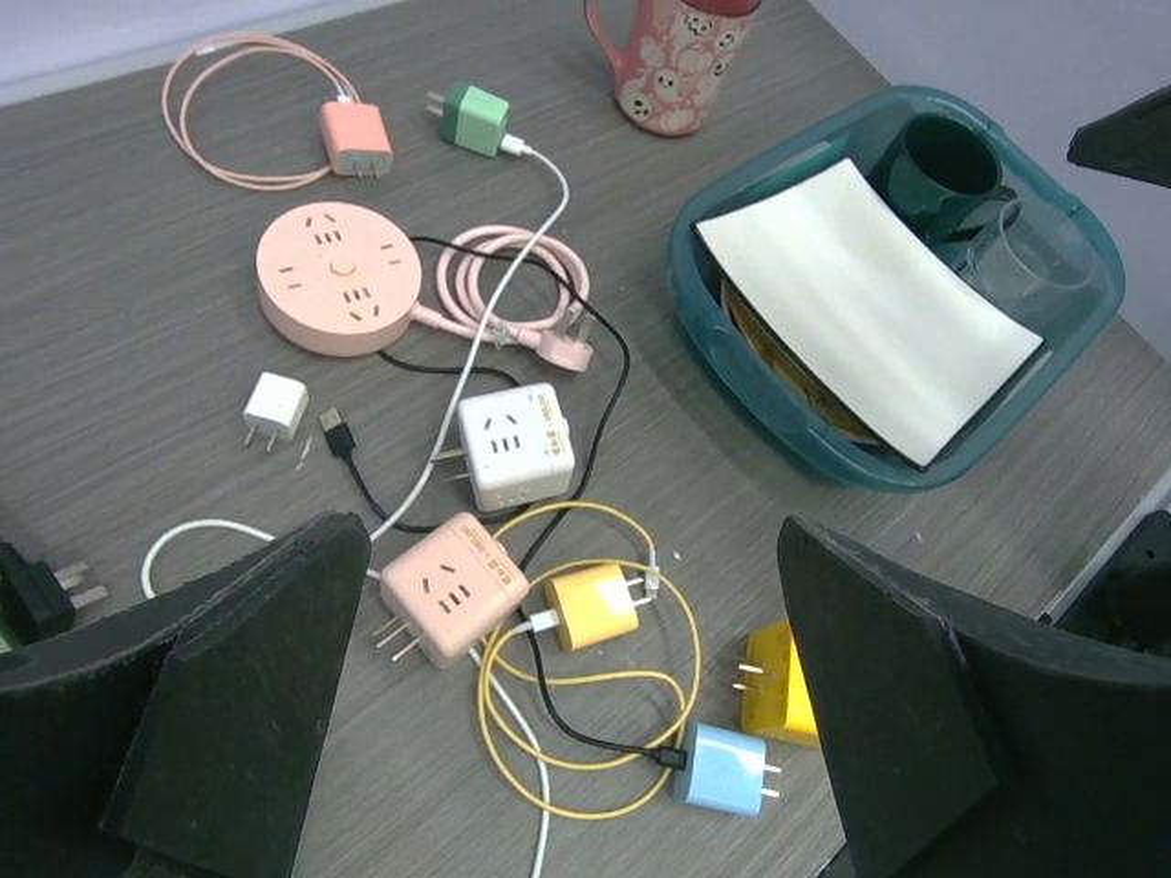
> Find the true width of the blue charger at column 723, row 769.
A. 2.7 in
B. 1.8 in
B.
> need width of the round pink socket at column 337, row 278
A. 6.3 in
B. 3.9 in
B.
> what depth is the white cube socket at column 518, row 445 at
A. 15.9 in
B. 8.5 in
A.
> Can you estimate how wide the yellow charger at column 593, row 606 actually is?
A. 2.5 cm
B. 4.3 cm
B.
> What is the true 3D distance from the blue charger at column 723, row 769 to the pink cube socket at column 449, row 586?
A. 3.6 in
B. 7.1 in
B.
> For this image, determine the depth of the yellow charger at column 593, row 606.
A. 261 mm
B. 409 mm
B.
